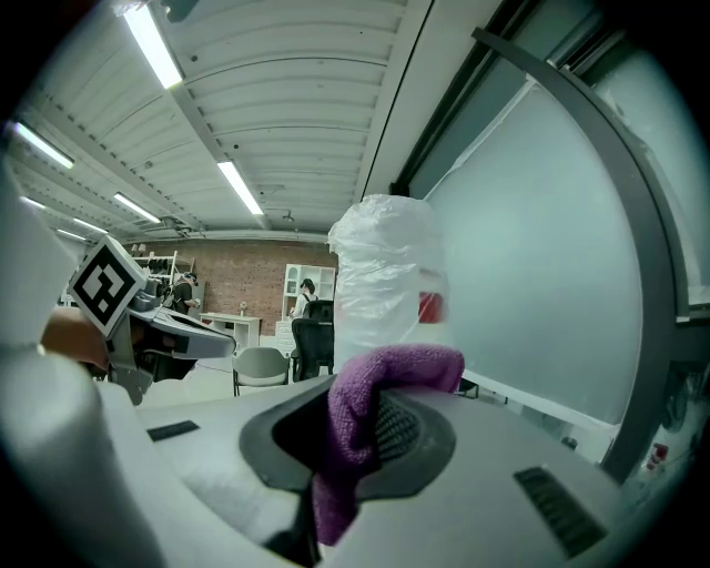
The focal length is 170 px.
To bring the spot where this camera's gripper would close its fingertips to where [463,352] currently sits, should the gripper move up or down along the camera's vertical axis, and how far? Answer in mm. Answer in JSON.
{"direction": "down", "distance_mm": 271}

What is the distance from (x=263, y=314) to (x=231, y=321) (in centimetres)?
67.1

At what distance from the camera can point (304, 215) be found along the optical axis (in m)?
3.050

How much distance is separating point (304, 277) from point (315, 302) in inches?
84.69

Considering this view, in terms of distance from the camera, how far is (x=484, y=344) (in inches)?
24.75

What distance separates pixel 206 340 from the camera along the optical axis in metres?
0.144

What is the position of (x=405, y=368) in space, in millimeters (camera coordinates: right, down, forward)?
(27, 43, 84)

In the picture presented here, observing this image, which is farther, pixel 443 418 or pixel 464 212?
pixel 464 212

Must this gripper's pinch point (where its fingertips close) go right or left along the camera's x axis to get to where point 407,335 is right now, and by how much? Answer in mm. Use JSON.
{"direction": "right", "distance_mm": 92}

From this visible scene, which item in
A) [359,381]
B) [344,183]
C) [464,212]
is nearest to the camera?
[359,381]

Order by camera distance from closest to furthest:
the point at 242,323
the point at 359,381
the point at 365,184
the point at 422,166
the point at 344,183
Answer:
the point at 359,381
the point at 422,166
the point at 365,184
the point at 344,183
the point at 242,323

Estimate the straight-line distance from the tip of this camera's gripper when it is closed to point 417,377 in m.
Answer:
0.047

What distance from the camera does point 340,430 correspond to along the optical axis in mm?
75

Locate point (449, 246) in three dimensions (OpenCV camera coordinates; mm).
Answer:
(575, -262, 929)

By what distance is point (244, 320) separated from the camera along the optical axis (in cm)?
284.8

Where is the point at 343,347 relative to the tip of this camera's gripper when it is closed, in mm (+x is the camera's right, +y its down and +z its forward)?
(-16, 58, 205)

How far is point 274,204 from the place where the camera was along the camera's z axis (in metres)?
2.640

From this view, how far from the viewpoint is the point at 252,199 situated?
1.957 metres

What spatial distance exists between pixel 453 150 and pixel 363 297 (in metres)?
1.323

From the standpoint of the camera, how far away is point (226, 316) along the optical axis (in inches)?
109.90

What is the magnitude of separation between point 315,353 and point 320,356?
0.043 meters

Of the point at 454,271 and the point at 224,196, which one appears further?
the point at 224,196

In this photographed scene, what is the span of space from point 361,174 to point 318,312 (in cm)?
181.9

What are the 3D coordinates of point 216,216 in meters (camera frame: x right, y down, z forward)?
(-2.915, -1.535, 2.774)

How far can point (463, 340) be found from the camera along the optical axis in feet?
2.519

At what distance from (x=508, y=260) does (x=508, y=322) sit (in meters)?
0.248

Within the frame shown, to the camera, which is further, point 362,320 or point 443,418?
point 362,320
